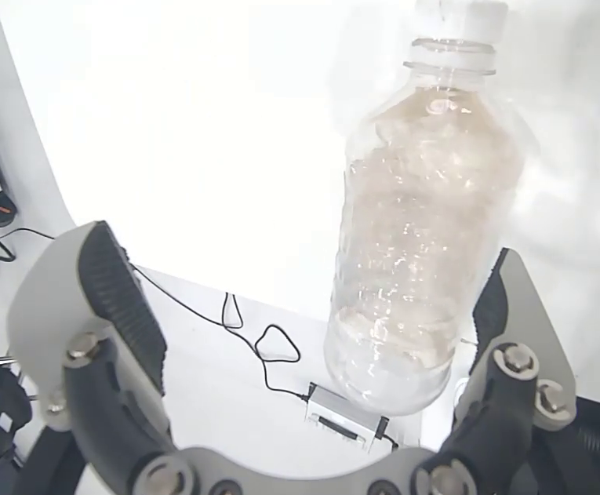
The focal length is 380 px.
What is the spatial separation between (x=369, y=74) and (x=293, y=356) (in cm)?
117.6

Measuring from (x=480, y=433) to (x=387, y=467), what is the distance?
0.021m

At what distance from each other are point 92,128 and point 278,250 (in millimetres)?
172

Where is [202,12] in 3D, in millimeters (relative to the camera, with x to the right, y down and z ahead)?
(-52, -125, 193)

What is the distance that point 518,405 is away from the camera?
75mm

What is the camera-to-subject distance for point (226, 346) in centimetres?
141.4

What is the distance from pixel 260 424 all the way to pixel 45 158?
134.8cm

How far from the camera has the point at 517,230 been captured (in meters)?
0.176

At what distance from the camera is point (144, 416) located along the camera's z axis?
0.075m

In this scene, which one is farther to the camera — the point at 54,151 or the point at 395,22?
the point at 54,151

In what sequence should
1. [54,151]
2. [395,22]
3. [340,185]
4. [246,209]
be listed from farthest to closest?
[54,151]
[246,209]
[340,185]
[395,22]

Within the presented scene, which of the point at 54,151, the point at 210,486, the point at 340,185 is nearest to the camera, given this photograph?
the point at 210,486

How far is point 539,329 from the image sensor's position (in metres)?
0.093

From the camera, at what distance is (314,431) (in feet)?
4.647

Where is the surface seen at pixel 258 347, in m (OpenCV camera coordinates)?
(-0.144, 0.345, 1.322)

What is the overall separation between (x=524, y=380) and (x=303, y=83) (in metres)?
0.163

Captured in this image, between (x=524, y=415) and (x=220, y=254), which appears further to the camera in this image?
(x=220, y=254)

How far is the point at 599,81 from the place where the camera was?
0.438ft

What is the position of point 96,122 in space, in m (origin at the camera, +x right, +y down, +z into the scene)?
(-0.151, -0.092, 0.275)

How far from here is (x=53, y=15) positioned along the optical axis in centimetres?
24.2

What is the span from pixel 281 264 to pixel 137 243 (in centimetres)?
14.3

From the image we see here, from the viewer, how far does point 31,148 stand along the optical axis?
1406 mm
